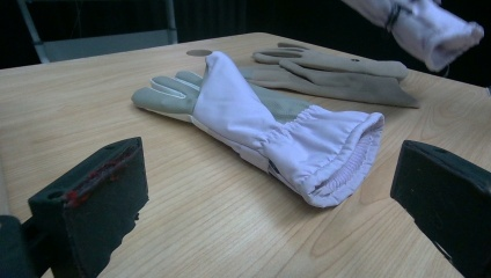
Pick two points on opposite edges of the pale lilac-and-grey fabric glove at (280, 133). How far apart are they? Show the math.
Real size ≈ 23.2 cm
Opposite edges: (151, 84), (370, 168)
Size in pixels = √((370 - 151)² + (168 - 84)²) = 235 px
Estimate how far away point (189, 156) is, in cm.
21.0
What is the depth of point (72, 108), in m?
0.273
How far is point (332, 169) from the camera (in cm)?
16.1
